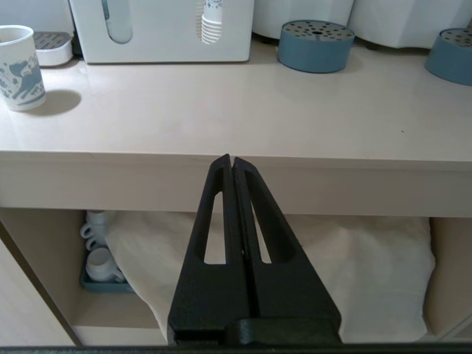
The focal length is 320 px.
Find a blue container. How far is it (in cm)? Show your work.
Pixel: (316, 41)
Endpoints: (280, 41), (349, 51)
Apparent size = sqrt((349 - 280)**2 + (51 - 41)**2) = 70 px
True size ~ 10.8 cm
Distance from the camera = focal length * true size / apparent size = 320 * 10.8 / 70 = 49.4 cm
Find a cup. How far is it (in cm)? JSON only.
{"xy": [8, 58], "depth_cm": 36.9}
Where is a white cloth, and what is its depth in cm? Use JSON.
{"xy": [368, 251], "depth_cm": 63.4}
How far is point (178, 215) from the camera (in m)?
0.674
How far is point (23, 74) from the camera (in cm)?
39.0
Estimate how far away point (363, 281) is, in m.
0.653
